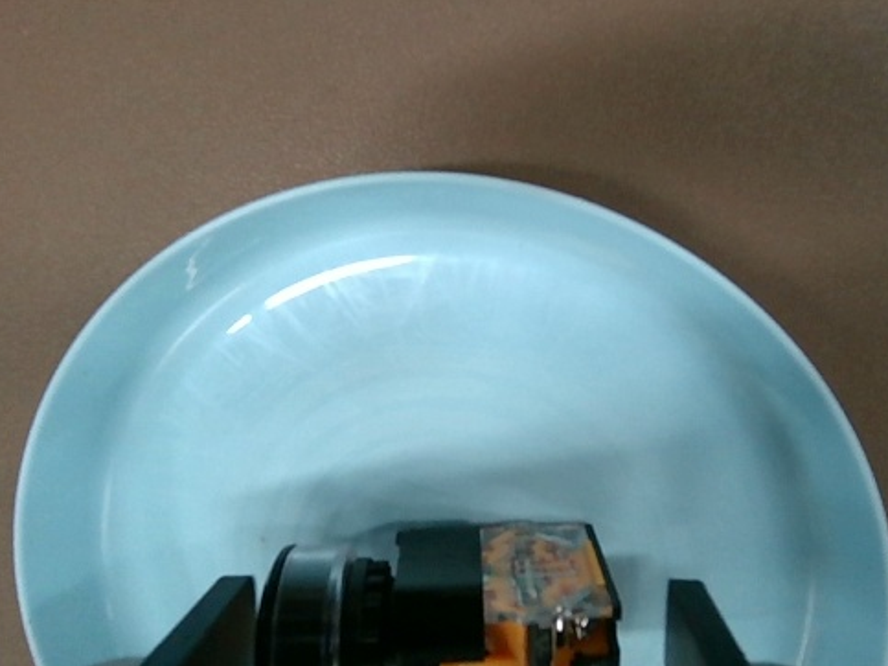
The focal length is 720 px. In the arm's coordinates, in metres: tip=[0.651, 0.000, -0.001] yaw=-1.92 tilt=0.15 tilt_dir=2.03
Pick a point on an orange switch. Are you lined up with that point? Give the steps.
Orange switch: pixel (495, 635)
Going straight down, the gripper lands at: (461, 619)
Offset right in the picture ≈ 0.012 m
Offset up in the picture ≈ 0.018 m (measured in the arm's xy plane; from this camera angle, the point appears below the landing spot)
Picture right, in the arm's axes = (cos(yaw), sin(yaw)) = (cos(-1.92), sin(-1.92)) = (-0.342, -0.940)
Picture up, in the arm's axes = (-sin(yaw), cos(yaw)) = (0.940, -0.342)
Move = offset right × picture right + offset up × picture up = 0.012 × (-0.342, -0.940) + 0.018 × (0.940, -0.342) = (0.013, -0.017) m
Target = tip + move = (0.651, 0.000) + (0.013, -0.017) = (0.664, -0.017) m
Length of the move = √(0.013² + (-0.017)²) = 0.021 m
Lined up (within 0.02 m)? 0.021 ≥ 0.02, so no
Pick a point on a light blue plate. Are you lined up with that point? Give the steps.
Light blue plate: pixel (466, 363)
Going straight down, the gripper lands at: (461, 619)
Offset right in the picture ≈ 0.004 m
Offset up in the picture ≈ 0.062 m
Picture right, in the arm's axes = (cos(yaw), sin(yaw)) = (cos(-1.92), sin(-1.92)) = (-0.342, -0.940)
Picture up, in the arm's axes = (-sin(yaw), cos(yaw)) = (0.940, -0.342)
Move = offset right × picture right + offset up × picture up = 0.004 × (-0.342, -0.940) + 0.062 × (0.940, -0.342) = (0.057, -0.025) m
Target = tip + move = (0.651, 0.000) + (0.057, -0.025) = (0.708, -0.025) m
Length of the move = √(0.057² + (-0.025)²) = 0.062 m
Lined up (within 0.02 m)? 0.062 ≥ 0.02, so no
